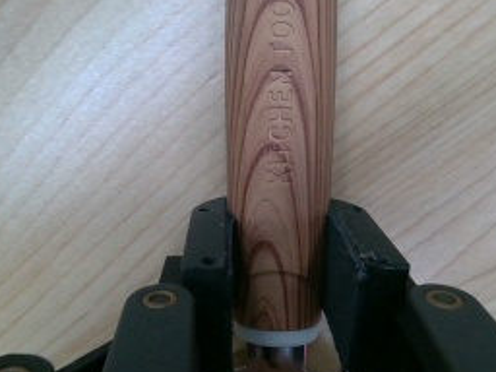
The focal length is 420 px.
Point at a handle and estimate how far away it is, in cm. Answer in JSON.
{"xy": [281, 35], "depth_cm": 7.5}
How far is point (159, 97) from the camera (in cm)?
10.2
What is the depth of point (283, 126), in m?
0.079
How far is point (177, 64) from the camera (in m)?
0.100
